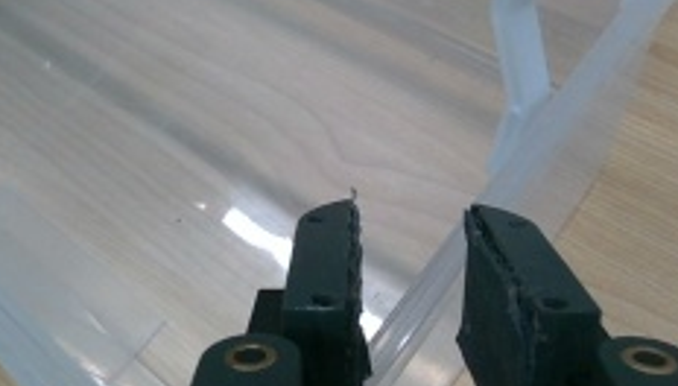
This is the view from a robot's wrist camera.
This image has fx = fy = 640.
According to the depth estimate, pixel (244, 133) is 26.2 centimetres from the camera.
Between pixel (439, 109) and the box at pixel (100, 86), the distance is 15.4 centimetres.
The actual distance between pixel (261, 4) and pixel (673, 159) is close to 18.9 centimetres.
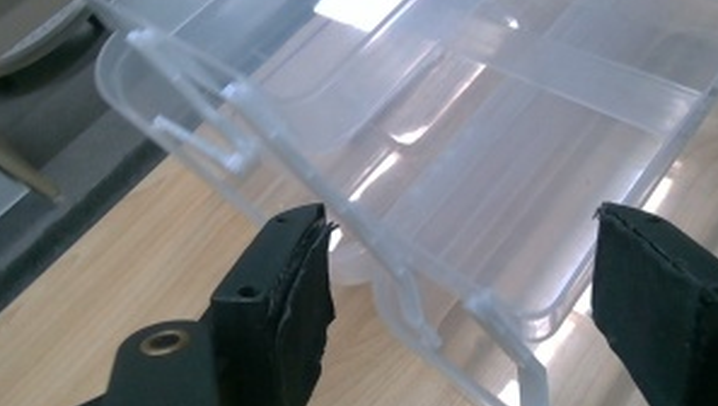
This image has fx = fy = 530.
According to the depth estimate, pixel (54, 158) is 149.7 centimetres from the camera.
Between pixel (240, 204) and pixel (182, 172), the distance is 7.8 centimetres.
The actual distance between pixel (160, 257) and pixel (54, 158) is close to 130.1 centimetres.
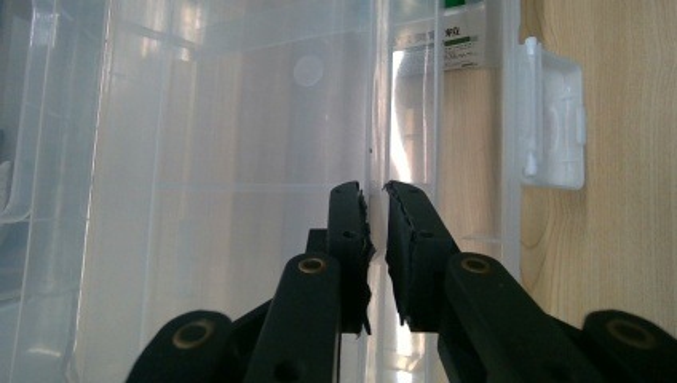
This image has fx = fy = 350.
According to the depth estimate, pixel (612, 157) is 21.7 centimetres from the camera.
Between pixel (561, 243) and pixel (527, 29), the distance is 15.1 centimetres.
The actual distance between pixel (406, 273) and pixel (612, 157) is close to 21.3 centimetres.
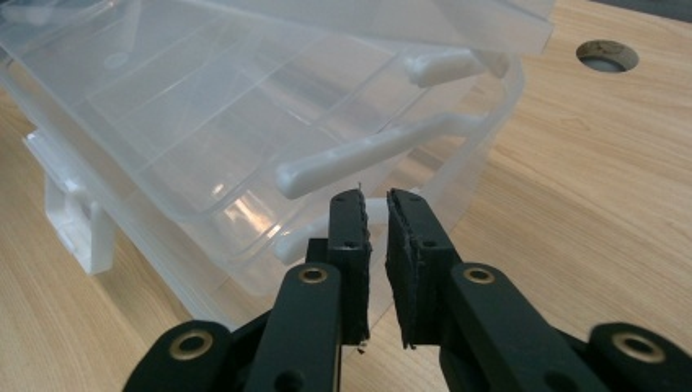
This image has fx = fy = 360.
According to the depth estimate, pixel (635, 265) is 21.2 centimetres from the camera.
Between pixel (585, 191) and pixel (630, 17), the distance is 23.5 centimetres.
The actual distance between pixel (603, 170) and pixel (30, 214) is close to 44.4 centimetres.
